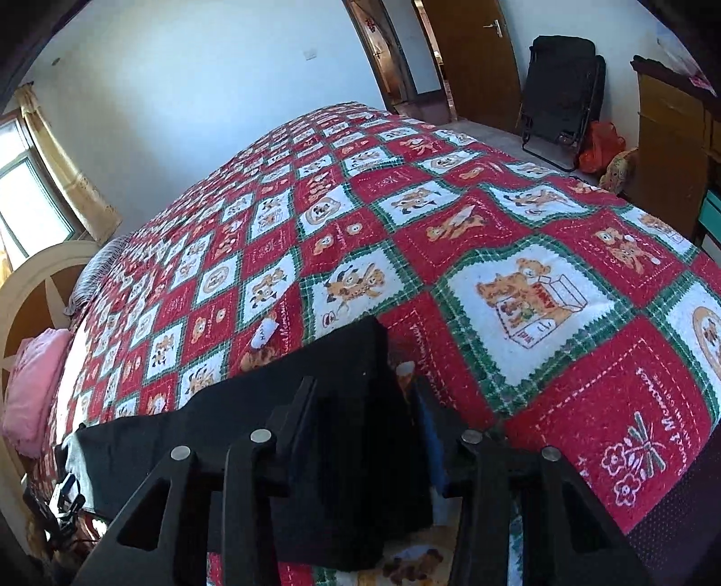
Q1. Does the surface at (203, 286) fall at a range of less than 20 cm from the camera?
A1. No.

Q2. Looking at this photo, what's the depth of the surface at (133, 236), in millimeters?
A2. 1203 mm.

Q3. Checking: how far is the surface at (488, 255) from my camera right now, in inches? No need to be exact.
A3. 6 in.

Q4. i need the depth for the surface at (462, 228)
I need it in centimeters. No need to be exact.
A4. 19 cm.

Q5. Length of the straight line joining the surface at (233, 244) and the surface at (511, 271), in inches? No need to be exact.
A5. 17 in.

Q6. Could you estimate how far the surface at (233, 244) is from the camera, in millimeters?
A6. 442 mm.

